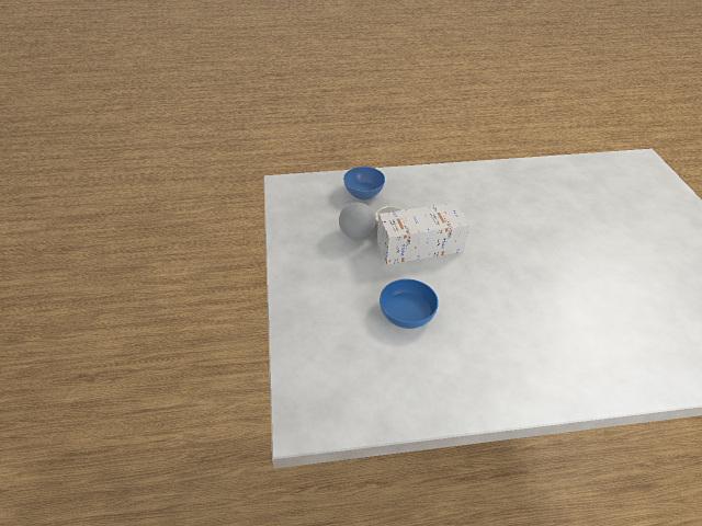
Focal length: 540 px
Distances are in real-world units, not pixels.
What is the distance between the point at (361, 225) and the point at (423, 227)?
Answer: Roughly 11 cm.
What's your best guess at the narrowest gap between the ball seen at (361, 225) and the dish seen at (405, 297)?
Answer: Roughly 12 cm.
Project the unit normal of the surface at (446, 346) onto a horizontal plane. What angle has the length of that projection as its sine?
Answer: Roughly 0°.
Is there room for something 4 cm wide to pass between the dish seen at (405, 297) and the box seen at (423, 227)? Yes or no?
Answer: Yes.
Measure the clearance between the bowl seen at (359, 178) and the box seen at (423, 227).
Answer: Roughly 10 cm.
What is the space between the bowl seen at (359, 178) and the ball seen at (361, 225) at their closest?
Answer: Roughly 6 cm.
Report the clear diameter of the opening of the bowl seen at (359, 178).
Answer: Roughly 8 cm.
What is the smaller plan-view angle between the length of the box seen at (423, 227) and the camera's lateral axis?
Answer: Roughly 14°.
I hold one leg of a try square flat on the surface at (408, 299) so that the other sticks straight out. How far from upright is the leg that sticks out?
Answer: Roughly 0°.
